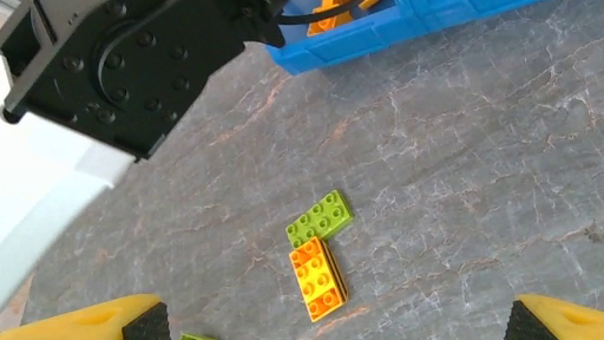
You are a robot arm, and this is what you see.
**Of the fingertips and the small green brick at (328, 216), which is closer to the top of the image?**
the small green brick at (328, 216)

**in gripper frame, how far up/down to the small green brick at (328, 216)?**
down 167 millimetres

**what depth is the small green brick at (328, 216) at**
412 millimetres

